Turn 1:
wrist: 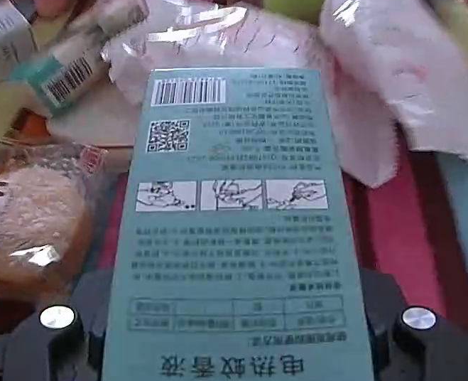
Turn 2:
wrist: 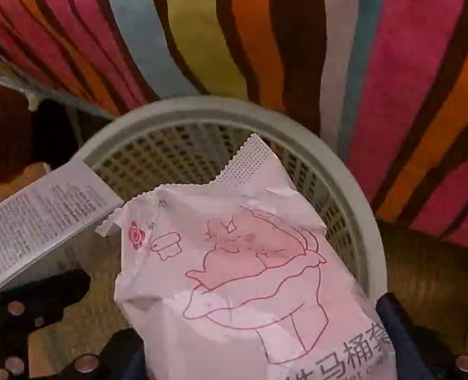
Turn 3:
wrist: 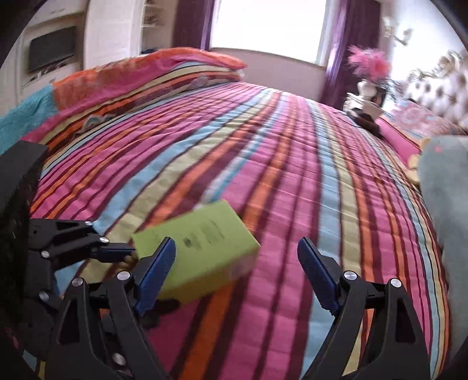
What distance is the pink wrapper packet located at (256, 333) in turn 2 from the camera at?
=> Approximately 7.7 cm.
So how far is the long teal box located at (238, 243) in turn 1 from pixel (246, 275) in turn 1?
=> Approximately 0.7 cm.
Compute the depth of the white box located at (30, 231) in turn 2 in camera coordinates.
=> Approximately 12.1 cm.
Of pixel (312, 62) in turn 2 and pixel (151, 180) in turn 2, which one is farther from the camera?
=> Pixel (151, 180) in turn 2.
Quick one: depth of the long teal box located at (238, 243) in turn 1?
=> Approximately 8.7 cm.
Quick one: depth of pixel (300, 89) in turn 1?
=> Approximately 11.0 cm.
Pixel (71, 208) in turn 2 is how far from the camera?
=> Approximately 13.3 cm.
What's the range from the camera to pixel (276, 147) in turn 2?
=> Approximately 21.6 cm.
